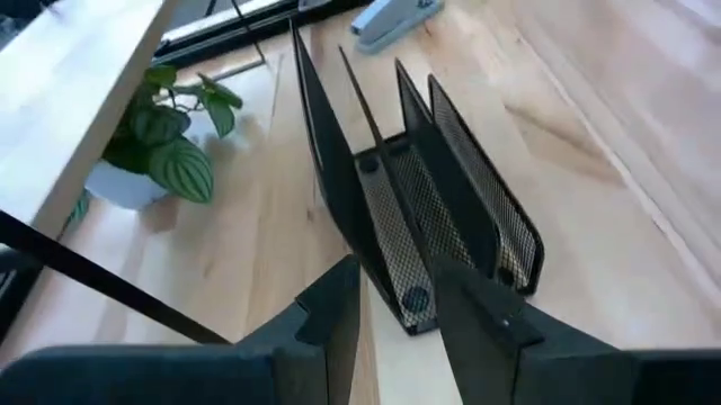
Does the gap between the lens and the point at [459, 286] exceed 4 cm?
yes
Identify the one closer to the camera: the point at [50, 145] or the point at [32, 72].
the point at [50, 145]
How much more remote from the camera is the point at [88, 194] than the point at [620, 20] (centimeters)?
7.5 cm
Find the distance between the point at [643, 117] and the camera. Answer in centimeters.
27.2 cm
